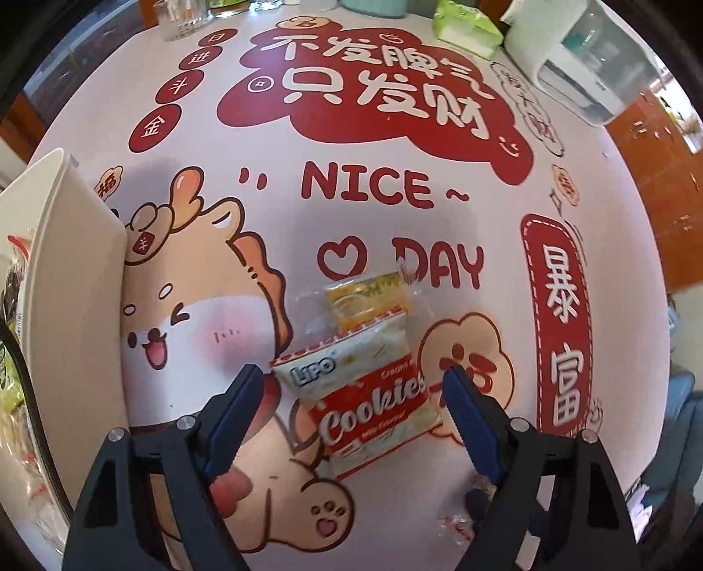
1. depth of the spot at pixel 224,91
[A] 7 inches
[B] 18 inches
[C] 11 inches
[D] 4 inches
[A]
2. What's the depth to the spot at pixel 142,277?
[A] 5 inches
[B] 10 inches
[A]
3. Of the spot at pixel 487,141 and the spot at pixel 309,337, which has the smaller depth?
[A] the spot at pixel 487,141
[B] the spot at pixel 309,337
[B]
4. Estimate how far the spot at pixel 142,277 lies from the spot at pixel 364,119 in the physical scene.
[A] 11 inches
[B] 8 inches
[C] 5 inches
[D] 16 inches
[B]
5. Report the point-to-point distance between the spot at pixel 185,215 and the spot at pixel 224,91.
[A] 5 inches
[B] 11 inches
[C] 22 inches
[A]
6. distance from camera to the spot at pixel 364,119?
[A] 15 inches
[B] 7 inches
[B]
